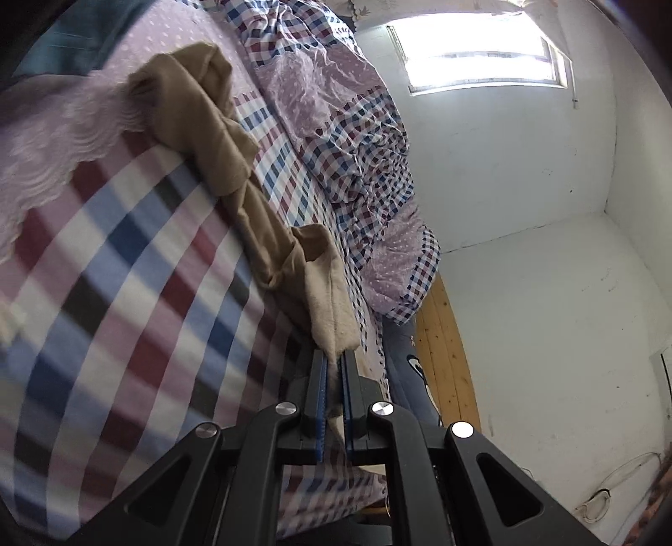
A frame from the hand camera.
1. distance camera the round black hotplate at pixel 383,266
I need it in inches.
I can't spot any round black hotplate.
2. Do you see a checked bed sheet anywhere?
yes
3. distance from camera to the tan garment at pixel 209,125 (inches)?
5.5 inches
4. Need depth of the spot at 311,189 from the camera. I need it in inches.
23.8 inches
